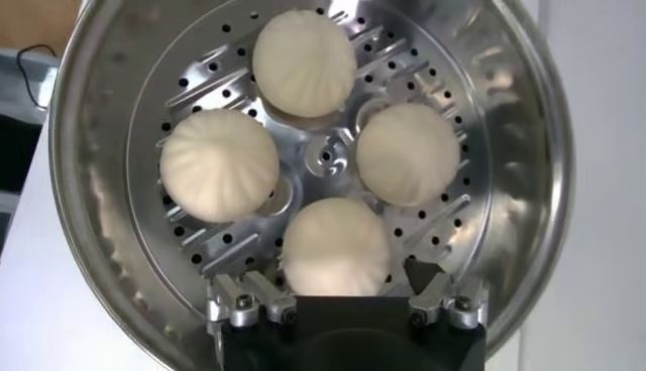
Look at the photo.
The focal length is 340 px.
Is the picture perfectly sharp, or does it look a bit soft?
It looks a bit soft, without much fine detail.
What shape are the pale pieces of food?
They are rounded, like plump domes.
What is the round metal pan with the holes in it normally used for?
It is normally used for steaming food.
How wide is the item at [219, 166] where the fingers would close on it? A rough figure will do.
roughly 7 centimeters
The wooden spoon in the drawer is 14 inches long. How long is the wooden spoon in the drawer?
14 inches
